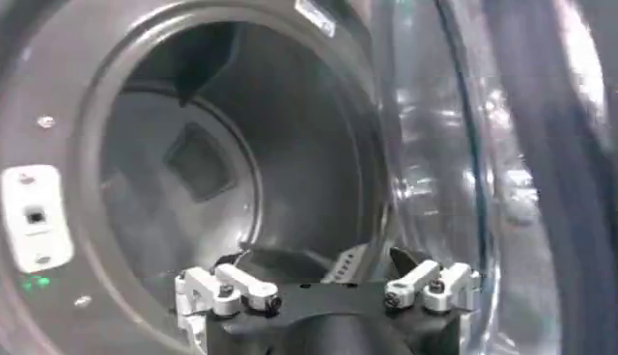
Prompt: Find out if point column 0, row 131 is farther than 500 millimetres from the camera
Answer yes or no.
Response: No

